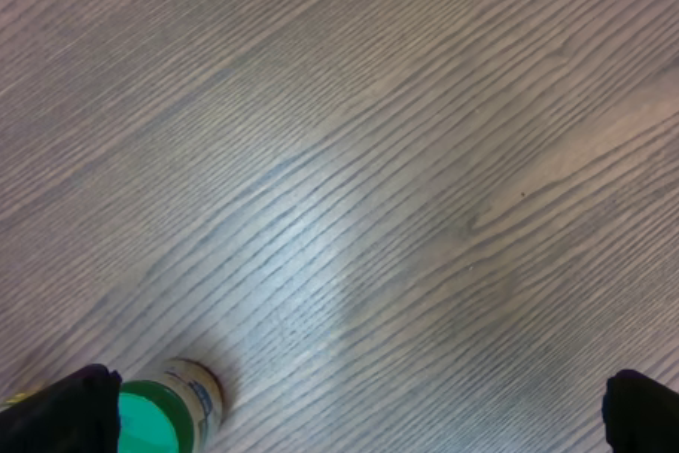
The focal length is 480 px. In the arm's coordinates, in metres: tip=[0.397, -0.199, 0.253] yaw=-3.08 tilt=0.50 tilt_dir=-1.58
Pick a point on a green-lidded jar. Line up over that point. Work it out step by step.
Green-lidded jar: at (171, 401)
Going straight down, the gripper lands at: (361, 289)
Offset right in the picture ≈ -0.109 m
Offset up in the picture ≈ -0.059 m
Picture right, in the arm's axes = (cos(yaw), sin(yaw)) = (cos(-3.08), sin(-3.08)) = (-0.998, -0.062)
Picture up, in the arm's axes = (-sin(yaw), cos(yaw)) = (0.062, -0.998)
Move = offset right × picture right + offset up × picture up = -0.109 × (-0.998, -0.062) + (-0.059) × (0.062, -0.998) = (0.105, 0.066) m
Goal = tip + move = (0.397, -0.199) + (0.105, 0.066) = (0.502, -0.133) m
Length of the move = √(0.105² + 0.066²) = 0.124 m
Lined up before moving (within 0.02 m)? 0.124 ≥ 0.02, so no
